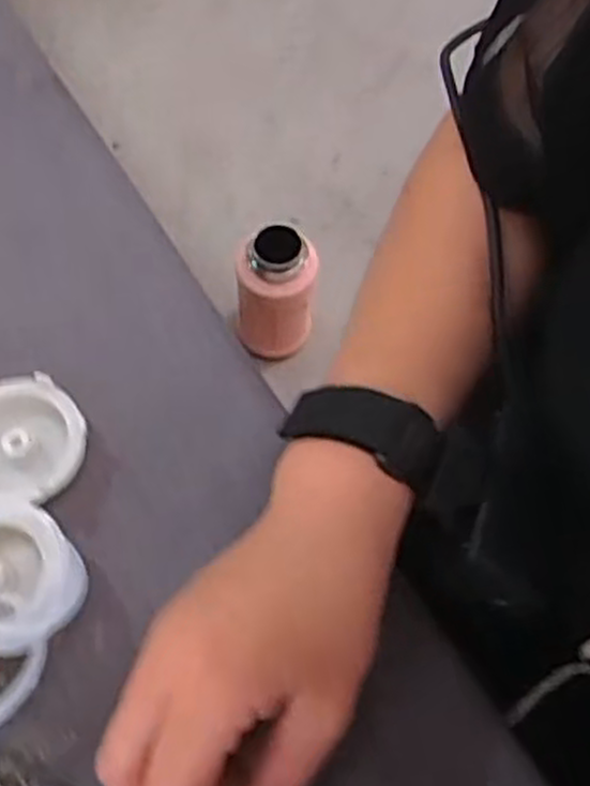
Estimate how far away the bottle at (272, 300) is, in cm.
104.1
